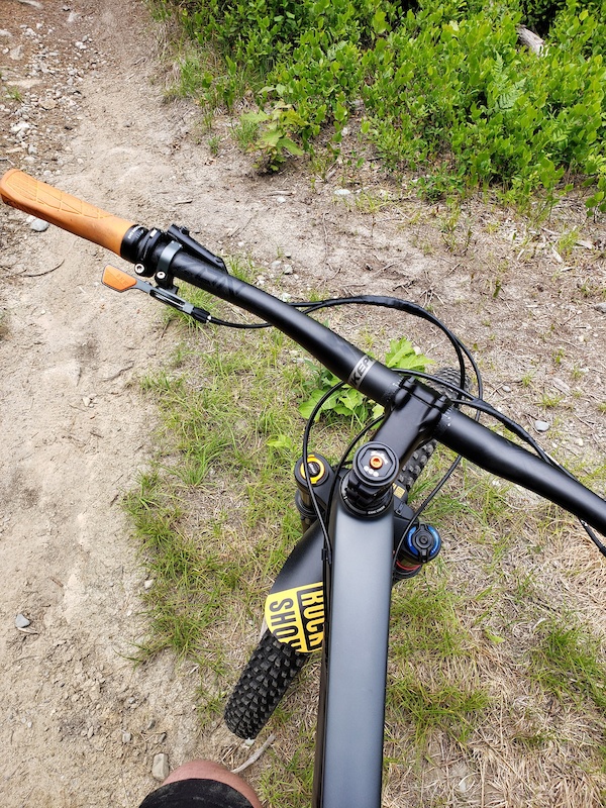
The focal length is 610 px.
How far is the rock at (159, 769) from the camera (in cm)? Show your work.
Edges: (162, 753), (159, 781)
True span ≈ 5.7 cm
Span in the image = √((162 - 159)² + (781 - 753)²) = 28 px
Distance from the camera = focal length · true span / span in the image = 610 · 5.7 / 28 = 124.2 cm
